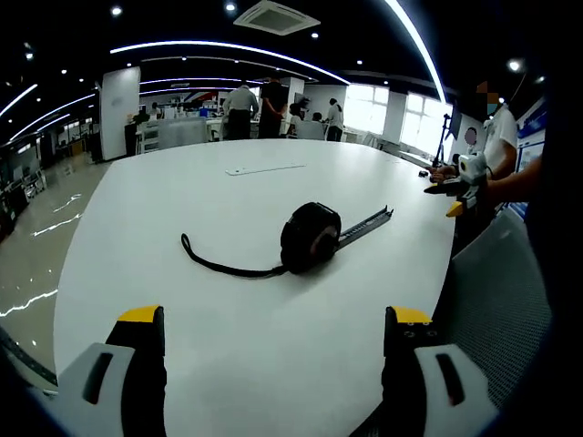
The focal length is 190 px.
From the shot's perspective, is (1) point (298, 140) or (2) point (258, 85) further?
(2) point (258, 85)

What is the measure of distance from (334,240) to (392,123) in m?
6.337

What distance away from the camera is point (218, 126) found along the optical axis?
3050 millimetres

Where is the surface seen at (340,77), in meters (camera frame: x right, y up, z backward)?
(1.866, 4.771, -4.832)

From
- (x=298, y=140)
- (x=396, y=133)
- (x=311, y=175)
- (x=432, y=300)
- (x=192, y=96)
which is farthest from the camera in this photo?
(x=192, y=96)

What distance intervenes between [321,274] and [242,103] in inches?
122.58

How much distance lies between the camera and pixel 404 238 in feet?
1.167

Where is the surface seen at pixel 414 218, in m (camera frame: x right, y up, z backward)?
(0.369, 0.012, -0.455)

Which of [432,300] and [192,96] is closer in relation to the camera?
[432,300]

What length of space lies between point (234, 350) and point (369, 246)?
0.275 m

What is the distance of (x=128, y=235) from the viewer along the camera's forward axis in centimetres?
26.1

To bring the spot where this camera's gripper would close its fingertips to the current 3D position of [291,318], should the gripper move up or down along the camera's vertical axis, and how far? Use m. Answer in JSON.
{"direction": "down", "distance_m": 0.047}

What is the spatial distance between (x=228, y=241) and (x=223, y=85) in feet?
24.112

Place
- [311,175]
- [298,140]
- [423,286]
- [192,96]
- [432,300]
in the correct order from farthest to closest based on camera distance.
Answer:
[192,96], [298,140], [311,175], [423,286], [432,300]

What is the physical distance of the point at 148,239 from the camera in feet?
0.859

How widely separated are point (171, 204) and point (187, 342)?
0.307 meters

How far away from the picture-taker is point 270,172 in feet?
1.975

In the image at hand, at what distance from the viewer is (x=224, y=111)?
2.720 m

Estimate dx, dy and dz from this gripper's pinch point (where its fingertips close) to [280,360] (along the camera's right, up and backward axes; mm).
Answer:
(-7, -73, -34)

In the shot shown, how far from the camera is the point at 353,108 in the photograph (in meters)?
5.581

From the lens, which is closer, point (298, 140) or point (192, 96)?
point (298, 140)

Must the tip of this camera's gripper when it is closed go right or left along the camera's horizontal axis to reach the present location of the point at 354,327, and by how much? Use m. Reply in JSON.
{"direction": "right", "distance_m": 0.078}

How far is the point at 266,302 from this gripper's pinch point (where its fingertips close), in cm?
10.1

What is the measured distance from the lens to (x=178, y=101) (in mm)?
4987

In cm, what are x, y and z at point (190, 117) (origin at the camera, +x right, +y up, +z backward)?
(-81.6, 91.8, -137.0)

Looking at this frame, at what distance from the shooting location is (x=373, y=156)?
51.88 inches

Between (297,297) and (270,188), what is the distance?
329 mm
